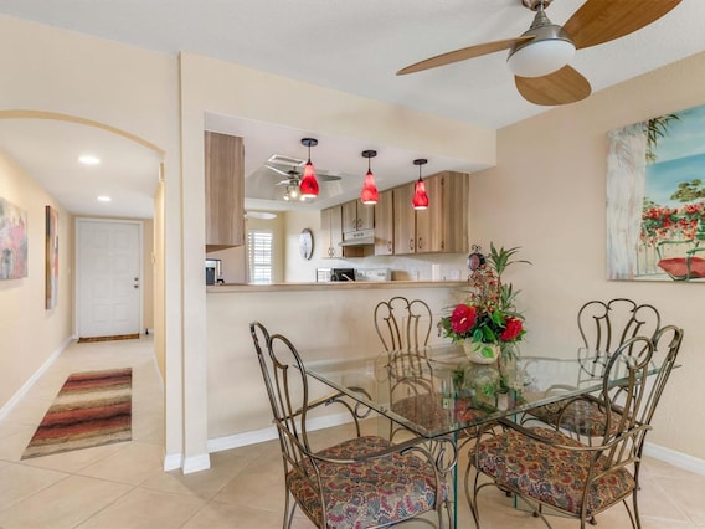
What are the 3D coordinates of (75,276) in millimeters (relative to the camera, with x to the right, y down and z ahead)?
(-4593, 195, 6449)

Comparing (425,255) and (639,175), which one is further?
(425,255)

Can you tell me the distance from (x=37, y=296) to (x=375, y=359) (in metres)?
4.04

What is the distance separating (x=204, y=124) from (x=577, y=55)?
2288 millimetres

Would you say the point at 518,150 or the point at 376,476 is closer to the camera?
the point at 376,476

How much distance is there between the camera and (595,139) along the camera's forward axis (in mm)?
2729

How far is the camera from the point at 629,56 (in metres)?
2.27

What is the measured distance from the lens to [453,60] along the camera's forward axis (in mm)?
1638

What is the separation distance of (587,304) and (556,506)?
5.59 ft

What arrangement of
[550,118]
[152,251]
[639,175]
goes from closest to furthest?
1. [639,175]
2. [550,118]
3. [152,251]

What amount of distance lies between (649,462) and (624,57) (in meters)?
2.47

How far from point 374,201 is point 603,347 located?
195cm

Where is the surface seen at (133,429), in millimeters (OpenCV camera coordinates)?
(-1639, 1232, 2909)

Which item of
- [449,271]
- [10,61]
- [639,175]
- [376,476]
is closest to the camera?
[376,476]

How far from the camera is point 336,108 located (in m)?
2.71

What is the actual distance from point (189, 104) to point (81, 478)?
2.22 m

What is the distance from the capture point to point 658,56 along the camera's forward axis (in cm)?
227

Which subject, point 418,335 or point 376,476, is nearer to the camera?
point 376,476

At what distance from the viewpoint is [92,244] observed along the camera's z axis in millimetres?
6607

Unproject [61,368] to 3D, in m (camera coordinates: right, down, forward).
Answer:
(-3.51, 1.25, 4.70)

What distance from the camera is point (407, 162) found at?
11.0 feet

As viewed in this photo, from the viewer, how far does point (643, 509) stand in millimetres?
1873

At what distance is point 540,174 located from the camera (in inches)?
122
